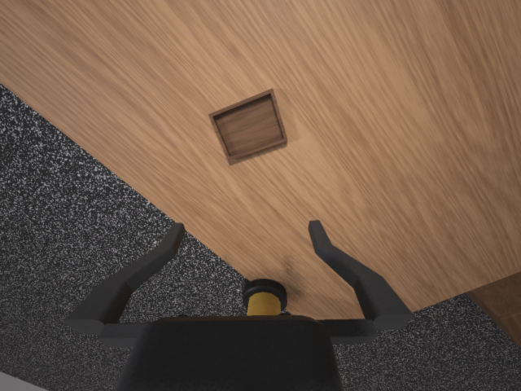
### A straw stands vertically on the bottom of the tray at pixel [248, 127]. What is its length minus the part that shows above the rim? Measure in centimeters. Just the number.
0.8

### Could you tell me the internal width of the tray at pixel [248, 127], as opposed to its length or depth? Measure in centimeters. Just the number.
5.4

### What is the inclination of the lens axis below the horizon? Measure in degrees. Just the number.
64

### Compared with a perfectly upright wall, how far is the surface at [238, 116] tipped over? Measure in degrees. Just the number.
90

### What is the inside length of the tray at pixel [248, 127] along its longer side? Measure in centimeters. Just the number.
7.7

